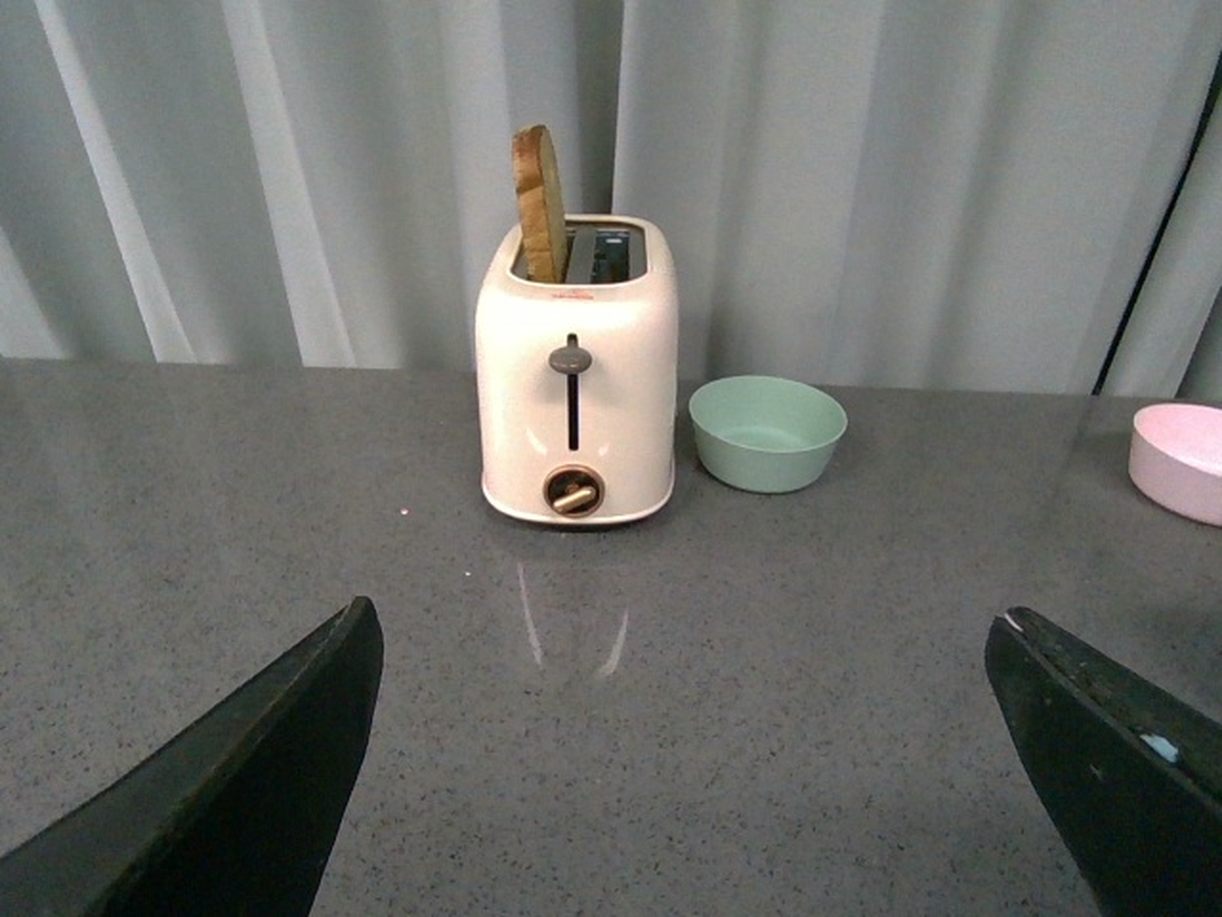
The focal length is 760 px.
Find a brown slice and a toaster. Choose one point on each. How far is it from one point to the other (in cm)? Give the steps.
Brown slice: at (537, 176), depth ≈ 47.6 cm
Toaster: at (575, 354), depth ≈ 43.3 cm
Difference across the image ≈ 12.1 cm
Depth difference = 47.6 − 43.3 = 4.3 cm
Straight-line distance = √(difference across the image² + depth difference²) = √(12.1² + 4.3²) = 12.8 cm
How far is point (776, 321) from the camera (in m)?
0.714
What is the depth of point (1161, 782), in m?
0.072
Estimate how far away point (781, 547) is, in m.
0.518
